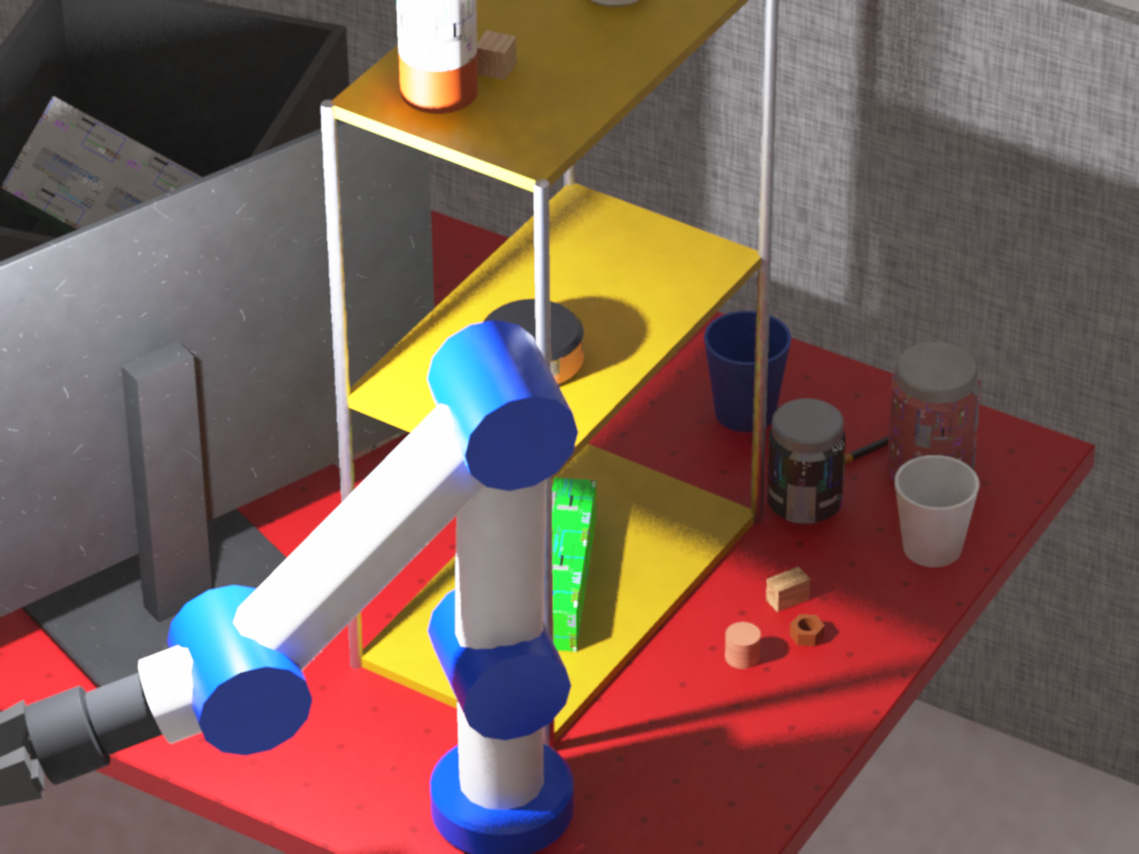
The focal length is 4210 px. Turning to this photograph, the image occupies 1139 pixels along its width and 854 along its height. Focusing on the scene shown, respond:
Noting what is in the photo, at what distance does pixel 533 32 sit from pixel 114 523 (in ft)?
1.961

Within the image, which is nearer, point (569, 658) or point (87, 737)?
point (87, 737)

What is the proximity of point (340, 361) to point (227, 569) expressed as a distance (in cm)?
36.9

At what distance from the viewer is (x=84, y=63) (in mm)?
4102

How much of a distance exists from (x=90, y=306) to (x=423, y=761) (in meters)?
0.474

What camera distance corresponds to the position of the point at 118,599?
3.676 m

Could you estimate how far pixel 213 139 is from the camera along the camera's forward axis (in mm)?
4111

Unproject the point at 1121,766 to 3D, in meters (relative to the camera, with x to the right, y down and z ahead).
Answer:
(0.585, 0.360, 4.462)

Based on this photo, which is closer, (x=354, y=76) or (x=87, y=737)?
(x=87, y=737)

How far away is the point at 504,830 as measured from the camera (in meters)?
3.422

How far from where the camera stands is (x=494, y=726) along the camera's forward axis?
132.03 inches

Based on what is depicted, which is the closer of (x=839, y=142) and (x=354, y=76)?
(x=839, y=142)

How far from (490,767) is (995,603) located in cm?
113.9

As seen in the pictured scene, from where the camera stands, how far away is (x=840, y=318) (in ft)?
14.131

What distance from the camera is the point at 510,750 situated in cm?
339.7

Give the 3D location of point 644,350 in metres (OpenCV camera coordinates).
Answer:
(0.062, -0.063, 3.476)

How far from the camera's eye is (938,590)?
3694 millimetres
